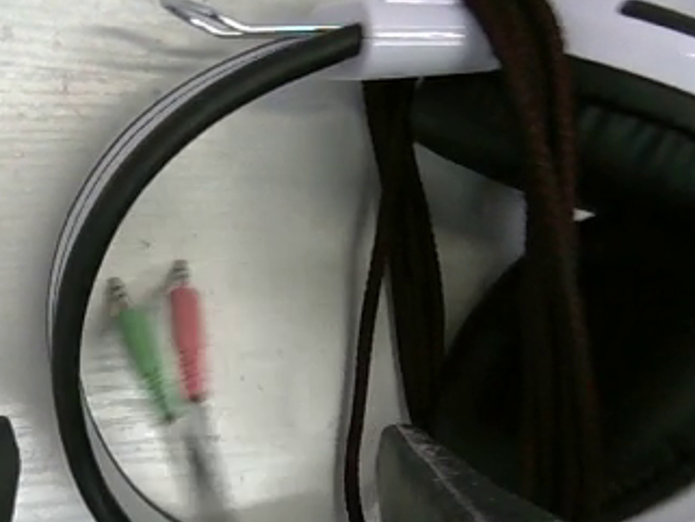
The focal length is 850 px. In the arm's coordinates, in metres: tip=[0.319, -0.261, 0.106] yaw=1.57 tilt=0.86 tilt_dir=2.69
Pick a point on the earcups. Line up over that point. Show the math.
Earcups: pixel (674, 360)
Where the gripper would land: (94, 387)
Gap right in the image ≈ 0.119 m
Gap up in the image ≈ 0.007 m
Image right, in the arm's axes = (cos(yaw), sin(yaw)) = (cos(1.57), sin(1.57)) = (0.001, 1.000)
Image up, in the arm's axes = (-sin(yaw), cos(yaw)) = (-1.000, 0.001)
Move = gap right × image right + gap up × image up = 0.119 × (0.001, 1.000) + 0.007 × (-1.000, 0.001) = (-0.007, 0.119) m
Goal = tip + move = (0.319, -0.261) + (-0.007, 0.119) = (0.312, -0.142) m
Distance to move = √((-0.007)² + 0.119²) = 0.119 m
Lined up before the move (within 0.02 m)? 0.119 ≥ 0.02, so no
